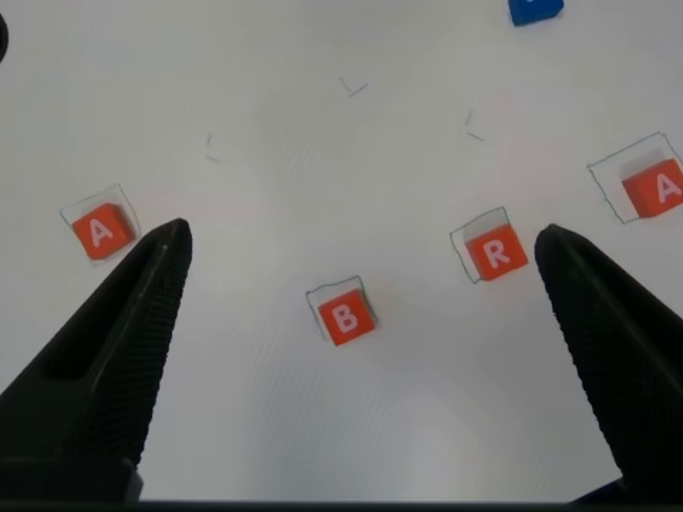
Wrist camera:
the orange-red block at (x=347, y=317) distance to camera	30.8 centimeters
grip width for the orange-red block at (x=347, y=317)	3.2 centimeters
